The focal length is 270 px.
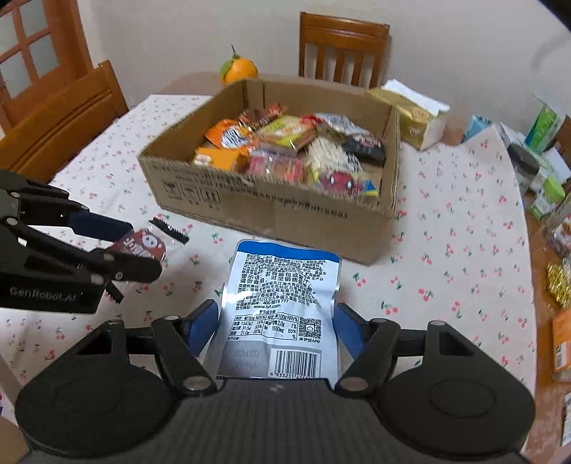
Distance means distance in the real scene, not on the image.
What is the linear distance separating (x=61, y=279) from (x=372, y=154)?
335 millimetres

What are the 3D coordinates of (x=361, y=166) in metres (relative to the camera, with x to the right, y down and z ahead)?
(0.101, -0.096, 0.301)

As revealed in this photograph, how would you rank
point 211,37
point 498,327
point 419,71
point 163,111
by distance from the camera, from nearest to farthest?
point 498,327
point 163,111
point 419,71
point 211,37

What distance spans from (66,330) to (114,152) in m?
0.317

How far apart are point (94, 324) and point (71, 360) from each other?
21.1 centimetres

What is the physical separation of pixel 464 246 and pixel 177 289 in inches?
12.91

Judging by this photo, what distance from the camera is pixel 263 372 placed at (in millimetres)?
117

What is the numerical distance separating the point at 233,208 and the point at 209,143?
15.1cm

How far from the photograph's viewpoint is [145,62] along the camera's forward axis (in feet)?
4.119

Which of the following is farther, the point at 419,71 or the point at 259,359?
the point at 419,71

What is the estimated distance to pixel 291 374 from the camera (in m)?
0.116

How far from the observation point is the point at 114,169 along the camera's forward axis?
35.7 centimetres

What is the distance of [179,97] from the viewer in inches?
19.69

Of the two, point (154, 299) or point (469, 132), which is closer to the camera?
point (154, 299)

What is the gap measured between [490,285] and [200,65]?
1601 mm

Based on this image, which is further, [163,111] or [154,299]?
[163,111]

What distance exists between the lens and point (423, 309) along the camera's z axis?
0.736 ft

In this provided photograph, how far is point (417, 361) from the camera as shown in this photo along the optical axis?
186 millimetres

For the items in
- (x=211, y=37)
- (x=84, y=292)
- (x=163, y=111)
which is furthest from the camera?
(x=211, y=37)

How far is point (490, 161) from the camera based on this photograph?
12.70 inches

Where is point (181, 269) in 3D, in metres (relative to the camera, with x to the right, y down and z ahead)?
(-0.097, 0.025, 0.253)

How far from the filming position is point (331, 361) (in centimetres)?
12.3

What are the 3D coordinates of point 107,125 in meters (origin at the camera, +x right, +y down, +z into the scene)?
(-0.416, -0.291, 0.502)
